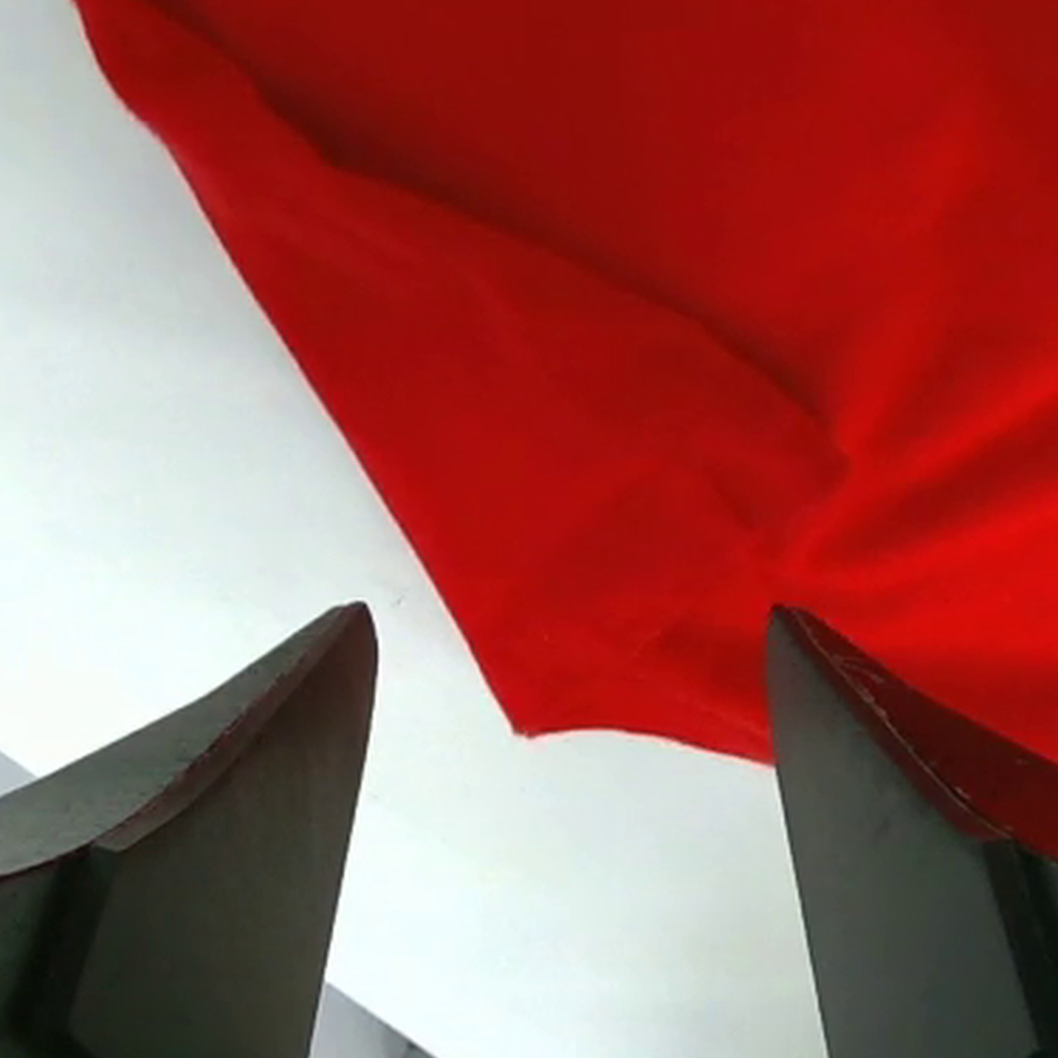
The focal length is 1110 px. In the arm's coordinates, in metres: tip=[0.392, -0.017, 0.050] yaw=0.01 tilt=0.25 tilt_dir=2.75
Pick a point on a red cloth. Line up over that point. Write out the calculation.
Red cloth: at (904, 221)
Where the gripper would land: (612, 468)
Error right in the image ≈ 0.034 m
Error up in the image ≈ 0.049 m
Image right, in the arm's axes = (cos(yaw), sin(yaw)) = (cos(0.01), sin(0.01)) = (1.000, 0.010)
Image up, in the arm's axes = (-sin(yaw), cos(yaw)) = (-0.010, 1.000)
Move = error right × image right + error up × image up = 0.034 × (1.000, 0.010) + 0.049 × (-0.010, 1.000) = (0.034, 0.049) m
Goal = tip + move = (0.392, -0.017) + (0.034, 0.049) = (0.426, 0.032) m
Distance to move = √(0.034² + 0.049²) = 0.060 m
Lined up before moving (within 0.02 m)? 0.060 ≥ 0.02, so no
